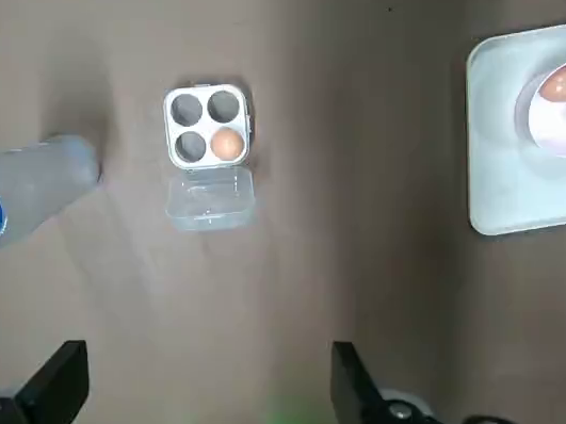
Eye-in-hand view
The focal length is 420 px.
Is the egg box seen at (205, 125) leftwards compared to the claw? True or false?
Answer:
True.
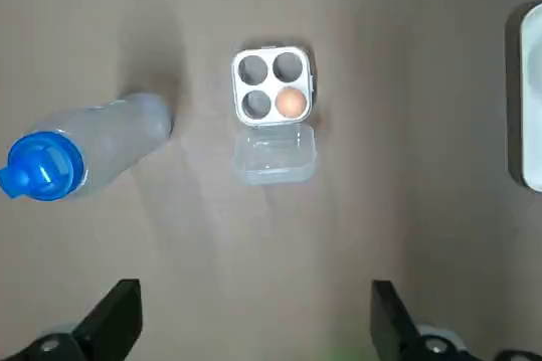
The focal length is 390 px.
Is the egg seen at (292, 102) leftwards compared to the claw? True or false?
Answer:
False.
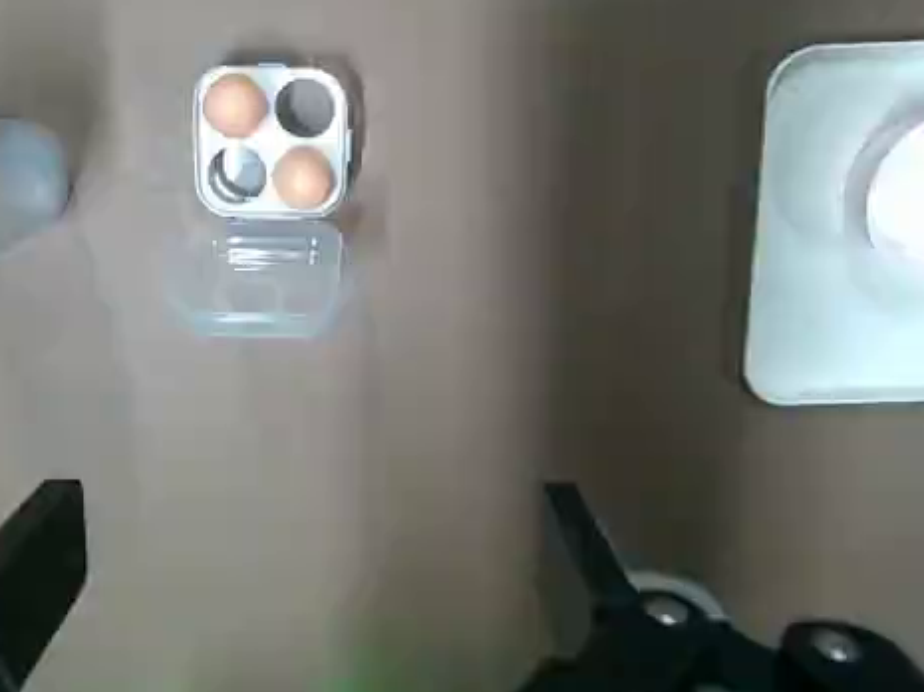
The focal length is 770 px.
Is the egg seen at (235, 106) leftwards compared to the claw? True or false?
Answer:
True.
